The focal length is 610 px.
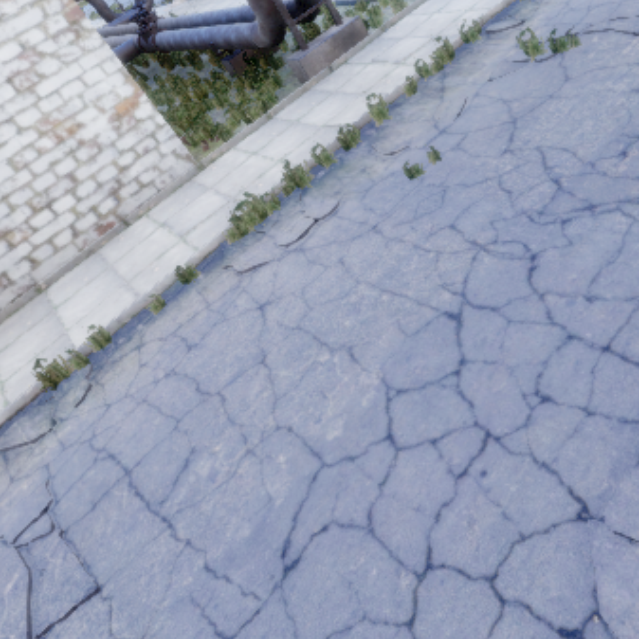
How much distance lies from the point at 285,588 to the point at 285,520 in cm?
51

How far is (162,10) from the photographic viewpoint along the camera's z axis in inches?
1360

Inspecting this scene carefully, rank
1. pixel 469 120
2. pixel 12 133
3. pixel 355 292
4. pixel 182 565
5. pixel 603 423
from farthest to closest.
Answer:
pixel 12 133 → pixel 469 120 → pixel 355 292 → pixel 182 565 → pixel 603 423

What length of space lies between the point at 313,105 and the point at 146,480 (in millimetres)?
7560

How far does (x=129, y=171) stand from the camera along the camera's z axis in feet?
37.8

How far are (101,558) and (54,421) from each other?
8.12ft

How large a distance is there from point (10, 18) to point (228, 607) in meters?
9.39

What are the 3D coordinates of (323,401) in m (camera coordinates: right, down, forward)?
(0.08, 0.68, 5.73)

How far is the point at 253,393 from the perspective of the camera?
6.34 meters

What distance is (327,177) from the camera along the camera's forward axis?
8.83 meters

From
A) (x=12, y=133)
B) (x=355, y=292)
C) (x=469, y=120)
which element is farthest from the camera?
(x=12, y=133)

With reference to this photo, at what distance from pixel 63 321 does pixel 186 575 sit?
5658mm

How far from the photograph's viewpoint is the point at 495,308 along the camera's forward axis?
5.31 m

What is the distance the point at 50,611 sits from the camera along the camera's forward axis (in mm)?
5788

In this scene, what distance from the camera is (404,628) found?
4.04m

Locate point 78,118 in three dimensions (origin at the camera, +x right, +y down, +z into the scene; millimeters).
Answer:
(-4057, -3525, 10809)

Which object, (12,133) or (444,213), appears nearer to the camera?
(444,213)

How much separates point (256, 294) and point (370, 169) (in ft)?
7.85

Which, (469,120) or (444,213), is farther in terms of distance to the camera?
(469,120)

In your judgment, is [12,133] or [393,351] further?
[12,133]

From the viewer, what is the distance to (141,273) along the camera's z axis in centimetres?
967

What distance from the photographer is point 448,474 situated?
4.52 meters

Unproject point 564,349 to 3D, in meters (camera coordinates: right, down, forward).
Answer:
(1.93, 0.23, 4.63)
